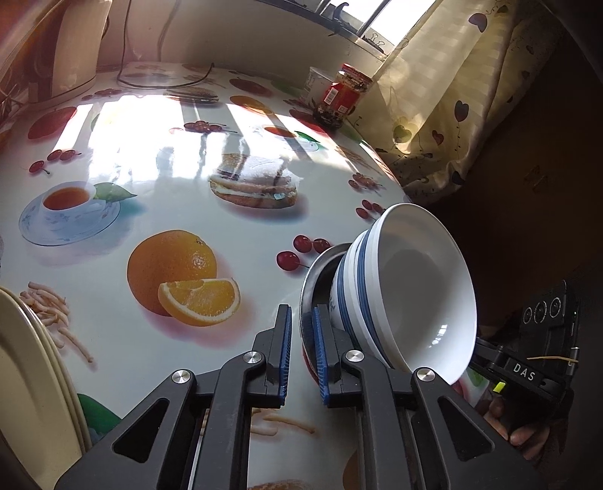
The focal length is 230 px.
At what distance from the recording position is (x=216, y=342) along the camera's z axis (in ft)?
0.421

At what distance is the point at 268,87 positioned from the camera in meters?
0.421

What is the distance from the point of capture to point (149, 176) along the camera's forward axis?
0.539 ft

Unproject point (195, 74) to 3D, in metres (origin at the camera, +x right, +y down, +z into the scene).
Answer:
(-0.209, -0.358, 0.325)

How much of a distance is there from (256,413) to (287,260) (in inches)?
4.66

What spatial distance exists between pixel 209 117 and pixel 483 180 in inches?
39.61

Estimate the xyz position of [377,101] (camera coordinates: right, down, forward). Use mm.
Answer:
(207, -401, 494)

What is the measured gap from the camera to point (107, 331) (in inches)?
3.79

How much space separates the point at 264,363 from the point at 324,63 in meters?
0.682

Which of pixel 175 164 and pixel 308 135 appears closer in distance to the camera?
pixel 175 164

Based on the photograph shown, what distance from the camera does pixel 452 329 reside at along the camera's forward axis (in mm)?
132

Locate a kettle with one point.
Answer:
(72, 49)

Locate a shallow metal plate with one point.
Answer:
[320,260]

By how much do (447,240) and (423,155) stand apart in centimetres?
55.5

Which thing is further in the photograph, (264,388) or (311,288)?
(311,288)

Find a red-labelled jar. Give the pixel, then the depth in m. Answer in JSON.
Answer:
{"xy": [341, 94], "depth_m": 0.346}

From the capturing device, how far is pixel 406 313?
0.152 meters

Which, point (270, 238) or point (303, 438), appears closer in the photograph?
point (303, 438)

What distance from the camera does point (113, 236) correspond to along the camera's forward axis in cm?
12.5

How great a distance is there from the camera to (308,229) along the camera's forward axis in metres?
0.219
